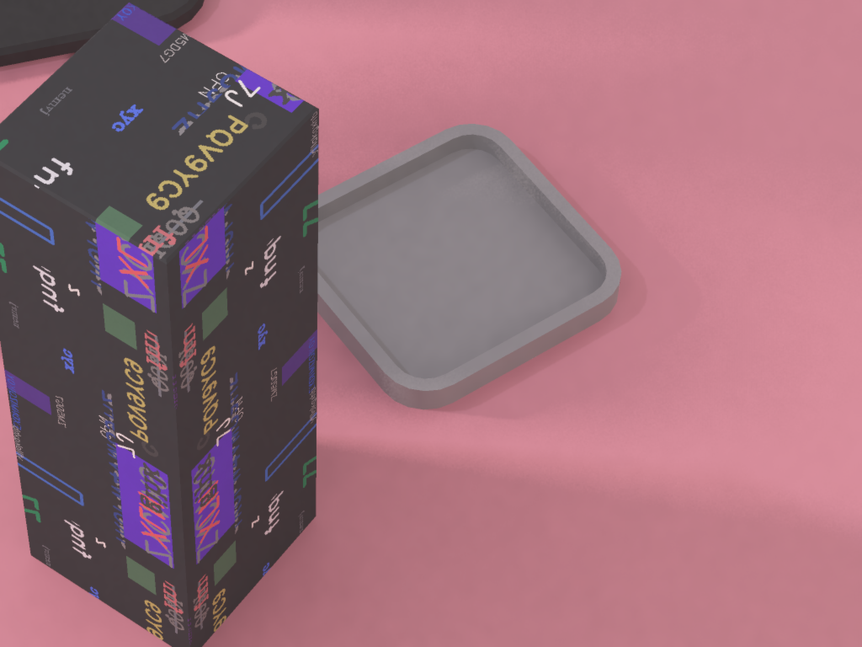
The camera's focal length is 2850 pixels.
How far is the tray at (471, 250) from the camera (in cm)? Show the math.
Actual span: about 9.9 cm
Opposite edges: (331, 328), (565, 199)
Span in pixels = sqrt((565 - 331)^2 + (328 - 199)^2) = 267 px
Depth = focal length * actual span / span in pixels = 2850 * 9.9 / 267 = 105.7 cm
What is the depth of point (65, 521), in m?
0.902
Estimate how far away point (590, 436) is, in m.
0.974
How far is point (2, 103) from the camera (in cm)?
105.5
